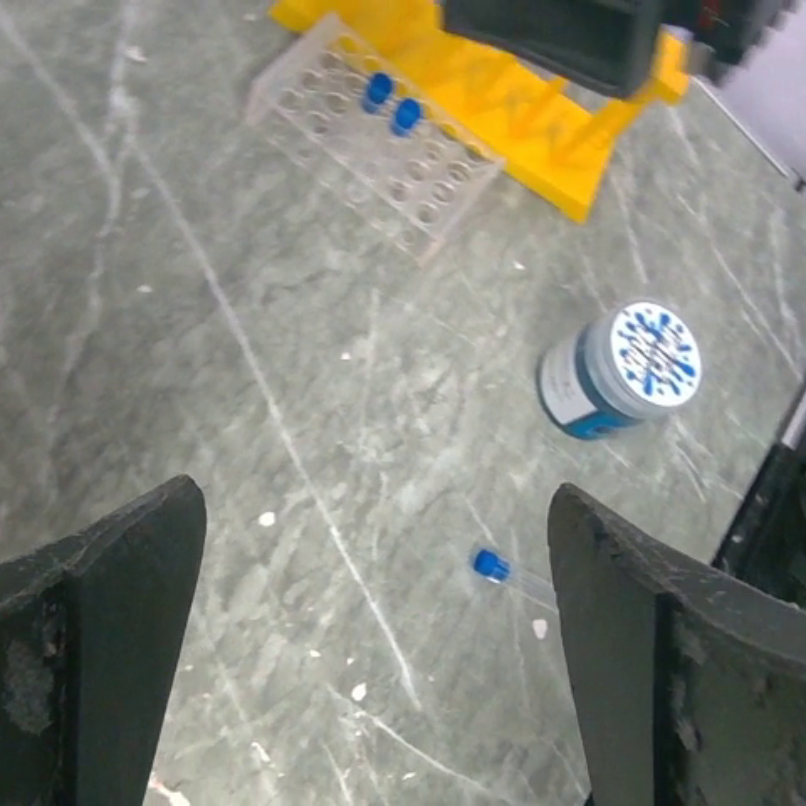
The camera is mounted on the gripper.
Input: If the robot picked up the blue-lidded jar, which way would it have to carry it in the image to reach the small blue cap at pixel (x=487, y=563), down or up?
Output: down
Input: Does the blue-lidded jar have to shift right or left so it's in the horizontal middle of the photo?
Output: left
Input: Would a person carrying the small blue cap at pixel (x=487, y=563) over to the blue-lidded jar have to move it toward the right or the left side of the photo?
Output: right
